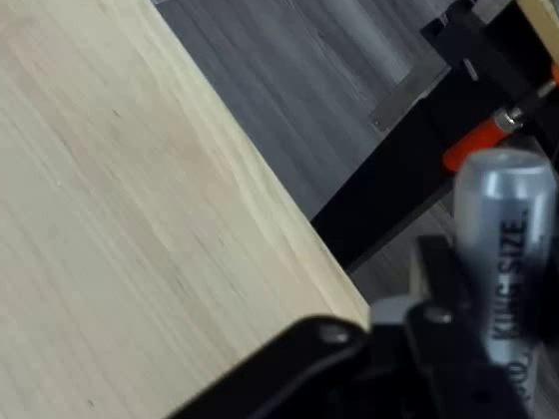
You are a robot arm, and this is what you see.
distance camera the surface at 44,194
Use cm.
The camera is 31.9 centimeters from the surface at 44,194.
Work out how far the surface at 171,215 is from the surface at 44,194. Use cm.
The distance is about 5.2 centimeters.
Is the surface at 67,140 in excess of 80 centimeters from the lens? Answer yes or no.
No
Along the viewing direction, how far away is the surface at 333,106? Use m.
Estimated at 1.450 meters.
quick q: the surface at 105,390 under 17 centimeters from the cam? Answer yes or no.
No
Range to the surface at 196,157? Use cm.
Maybe 34.7 centimeters.
